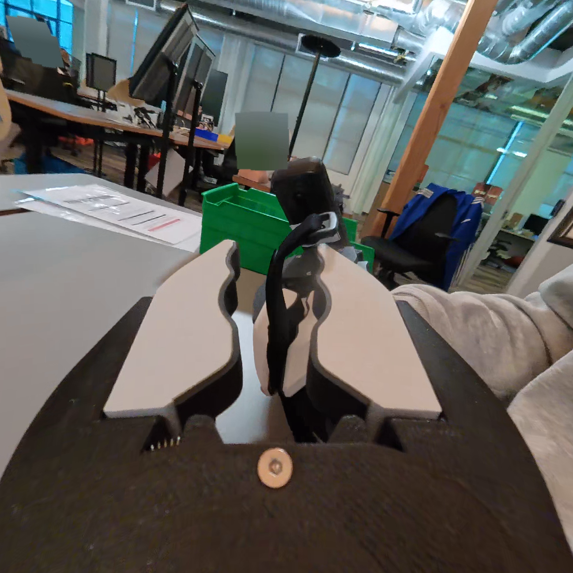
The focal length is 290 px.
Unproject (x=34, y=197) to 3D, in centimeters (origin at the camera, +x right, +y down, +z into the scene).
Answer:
(-43.7, -15.7, 49.0)

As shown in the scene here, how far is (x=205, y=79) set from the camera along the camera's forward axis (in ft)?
4.34

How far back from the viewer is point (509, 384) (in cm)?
31.7

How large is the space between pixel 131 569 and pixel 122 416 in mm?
27

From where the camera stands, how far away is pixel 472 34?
7.043 ft

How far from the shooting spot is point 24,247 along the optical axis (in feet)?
1.17

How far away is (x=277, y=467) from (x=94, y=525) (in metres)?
0.03

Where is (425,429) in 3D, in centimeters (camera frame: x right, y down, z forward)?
(2.8, 2.8, 6.2)

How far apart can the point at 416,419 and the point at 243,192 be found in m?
0.63

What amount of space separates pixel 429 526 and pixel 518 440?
0.093ft

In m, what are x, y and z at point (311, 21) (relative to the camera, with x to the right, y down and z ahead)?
(0.375, -4.065, 4.234)

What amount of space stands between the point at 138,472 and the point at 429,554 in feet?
0.15

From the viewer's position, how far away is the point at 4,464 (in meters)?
0.17

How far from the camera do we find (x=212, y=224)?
1.514 ft

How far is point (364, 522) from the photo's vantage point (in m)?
0.05

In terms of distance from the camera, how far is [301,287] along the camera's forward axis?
0.24m

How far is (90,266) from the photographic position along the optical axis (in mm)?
362
